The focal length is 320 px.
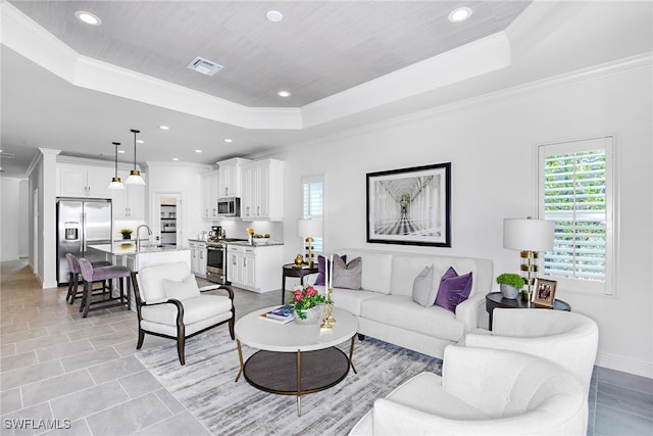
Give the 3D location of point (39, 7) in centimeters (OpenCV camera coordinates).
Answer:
(-222, -162, 250)

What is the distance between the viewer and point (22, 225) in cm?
1102

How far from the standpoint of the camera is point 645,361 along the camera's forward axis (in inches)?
110

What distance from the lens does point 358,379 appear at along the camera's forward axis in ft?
9.19

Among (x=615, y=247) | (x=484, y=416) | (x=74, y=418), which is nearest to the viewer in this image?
(x=484, y=416)

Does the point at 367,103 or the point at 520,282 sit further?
the point at 367,103

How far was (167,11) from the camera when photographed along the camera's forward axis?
2539mm

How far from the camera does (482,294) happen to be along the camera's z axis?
131 inches

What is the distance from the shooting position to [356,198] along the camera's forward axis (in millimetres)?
5020

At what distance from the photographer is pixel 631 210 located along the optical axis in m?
2.84

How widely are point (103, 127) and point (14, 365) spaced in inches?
130

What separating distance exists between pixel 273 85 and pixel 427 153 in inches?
83.4

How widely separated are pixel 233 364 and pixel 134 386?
82 cm

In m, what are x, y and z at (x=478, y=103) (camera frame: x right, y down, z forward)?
(1.74, -1.32, 3.72)

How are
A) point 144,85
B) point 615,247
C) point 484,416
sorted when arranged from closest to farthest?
point 484,416 → point 615,247 → point 144,85

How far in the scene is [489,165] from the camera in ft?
12.0

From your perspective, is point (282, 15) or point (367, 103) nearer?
point (282, 15)

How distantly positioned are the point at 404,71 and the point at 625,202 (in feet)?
7.96

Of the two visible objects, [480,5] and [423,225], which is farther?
[423,225]

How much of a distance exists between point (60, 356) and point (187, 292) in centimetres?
130

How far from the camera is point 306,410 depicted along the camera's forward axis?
2.35m

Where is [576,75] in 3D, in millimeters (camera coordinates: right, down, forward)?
(2371, -1352, 3061)

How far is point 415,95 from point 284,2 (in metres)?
1.77
